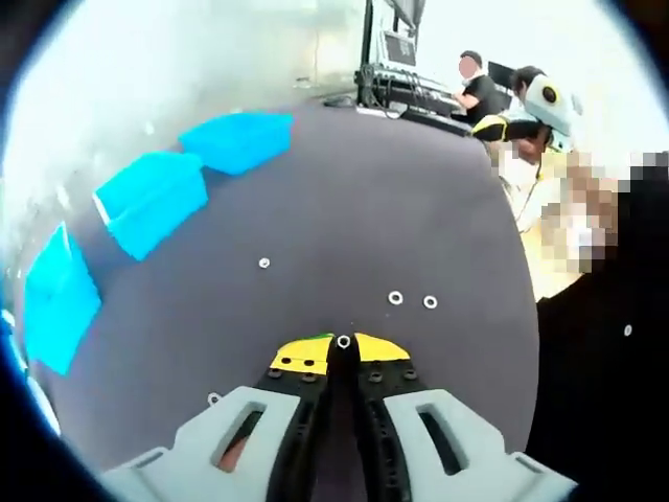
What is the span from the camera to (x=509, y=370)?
10.4 centimetres

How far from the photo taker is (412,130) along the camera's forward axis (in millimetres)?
469

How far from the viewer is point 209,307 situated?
135 millimetres

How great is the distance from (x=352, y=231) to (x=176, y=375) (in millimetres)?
185

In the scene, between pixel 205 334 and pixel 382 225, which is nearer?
pixel 205 334

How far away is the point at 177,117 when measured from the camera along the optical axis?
0.371 metres

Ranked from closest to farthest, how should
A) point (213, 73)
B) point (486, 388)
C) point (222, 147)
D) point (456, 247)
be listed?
1. point (486, 388)
2. point (456, 247)
3. point (222, 147)
4. point (213, 73)

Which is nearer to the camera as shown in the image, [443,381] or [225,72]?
[443,381]

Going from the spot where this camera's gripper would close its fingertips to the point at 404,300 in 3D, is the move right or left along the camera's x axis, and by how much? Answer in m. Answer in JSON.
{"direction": "right", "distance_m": 0.048}

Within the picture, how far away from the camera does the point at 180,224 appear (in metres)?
0.191

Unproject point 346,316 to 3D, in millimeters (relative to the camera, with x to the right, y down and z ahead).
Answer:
(4, 48, 140)

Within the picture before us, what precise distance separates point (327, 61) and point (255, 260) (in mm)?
1055

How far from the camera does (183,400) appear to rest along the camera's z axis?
0.085 m

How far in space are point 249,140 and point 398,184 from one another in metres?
0.199

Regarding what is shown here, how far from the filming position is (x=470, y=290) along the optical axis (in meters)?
0.156

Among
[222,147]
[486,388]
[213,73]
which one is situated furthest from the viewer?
[213,73]

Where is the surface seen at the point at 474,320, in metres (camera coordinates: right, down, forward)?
(0.099, 0.058, 0.137)

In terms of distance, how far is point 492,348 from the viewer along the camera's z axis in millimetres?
119

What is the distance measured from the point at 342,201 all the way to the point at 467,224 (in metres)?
0.142

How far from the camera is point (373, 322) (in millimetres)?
138

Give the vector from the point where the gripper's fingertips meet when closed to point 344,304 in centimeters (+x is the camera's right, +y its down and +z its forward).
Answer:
(0.5, -0.9, 2.2)

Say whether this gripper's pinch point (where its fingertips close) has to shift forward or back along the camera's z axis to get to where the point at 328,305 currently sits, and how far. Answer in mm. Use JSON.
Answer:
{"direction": "forward", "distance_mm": 21}

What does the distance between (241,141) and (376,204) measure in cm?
18.2

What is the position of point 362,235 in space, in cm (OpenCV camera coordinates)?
(1.9, -0.6, 19.5)

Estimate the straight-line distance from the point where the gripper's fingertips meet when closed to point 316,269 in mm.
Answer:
55

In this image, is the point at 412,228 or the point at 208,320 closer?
the point at 208,320

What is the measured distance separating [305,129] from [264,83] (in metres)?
0.384
